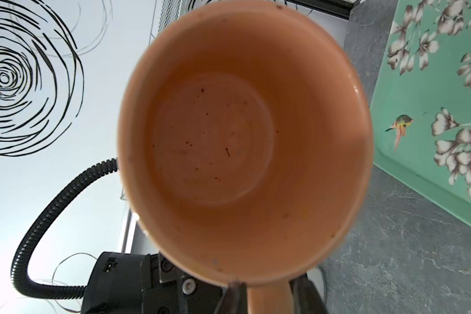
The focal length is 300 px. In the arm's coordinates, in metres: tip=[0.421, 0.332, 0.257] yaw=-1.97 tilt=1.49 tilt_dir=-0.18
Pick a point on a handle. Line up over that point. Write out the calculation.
Handle: at (268, 299)
Where the gripper would land: right of the picture
Gap right in the picture ≈ -0.013 m
Gap up in the picture ≈ 0.004 m
Picture right, in the arm's axes = (cos(yaw), sin(yaw)) = (cos(-1.97), sin(-1.97)) = (-0.389, -0.921)
Picture up, in the arm's axes = (-sin(yaw), cos(yaw)) = (0.921, -0.389)
Move = gap right × picture right + gap up × picture up = -0.013 × (-0.389, -0.921) + 0.004 × (0.921, -0.389) = (0.009, 0.010) m
New position = tip + move = (0.421, 0.332) + (0.009, 0.010) = (0.430, 0.342) m
Distance to move = √(0.009² + 0.010²) = 0.013 m
Lined up before the move (within 0.02 m)? 0.013 < 0.02, so yes
